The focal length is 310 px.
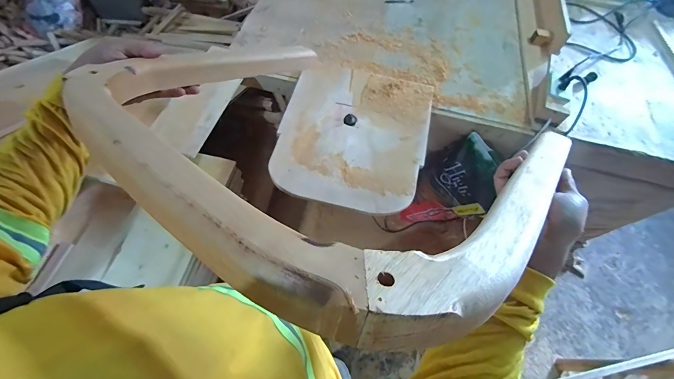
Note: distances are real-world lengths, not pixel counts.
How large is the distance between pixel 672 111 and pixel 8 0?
3199 mm

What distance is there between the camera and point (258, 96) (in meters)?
1.569

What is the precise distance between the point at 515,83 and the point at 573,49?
0.327 m

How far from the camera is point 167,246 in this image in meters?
1.023

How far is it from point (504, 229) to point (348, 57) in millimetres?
1047

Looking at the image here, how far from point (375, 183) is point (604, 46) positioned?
113.2cm

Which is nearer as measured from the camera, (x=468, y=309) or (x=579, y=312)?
(x=468, y=309)

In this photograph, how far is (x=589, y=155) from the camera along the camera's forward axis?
107.8 cm

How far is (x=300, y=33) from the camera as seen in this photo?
1.220m

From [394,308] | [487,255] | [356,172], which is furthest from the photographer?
[356,172]

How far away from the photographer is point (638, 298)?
148.1cm

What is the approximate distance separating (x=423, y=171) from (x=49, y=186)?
47.97 inches

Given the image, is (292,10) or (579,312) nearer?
(292,10)

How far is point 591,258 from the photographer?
1.563m

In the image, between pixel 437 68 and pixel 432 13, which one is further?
pixel 432 13

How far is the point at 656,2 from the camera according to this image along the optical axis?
4.305ft

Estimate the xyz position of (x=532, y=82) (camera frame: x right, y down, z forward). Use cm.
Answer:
(71.7, -39.3, 112.0)

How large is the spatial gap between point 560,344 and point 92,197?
2021mm

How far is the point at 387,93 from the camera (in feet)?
3.469

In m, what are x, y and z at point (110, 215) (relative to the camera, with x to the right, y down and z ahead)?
(-0.787, 0.090, 1.065)

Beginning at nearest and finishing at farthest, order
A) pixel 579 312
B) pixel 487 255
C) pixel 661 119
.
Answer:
pixel 487 255 → pixel 661 119 → pixel 579 312

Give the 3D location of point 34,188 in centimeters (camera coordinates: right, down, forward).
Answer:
(-38.2, -0.1, 38.6)

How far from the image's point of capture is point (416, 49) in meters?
1.184
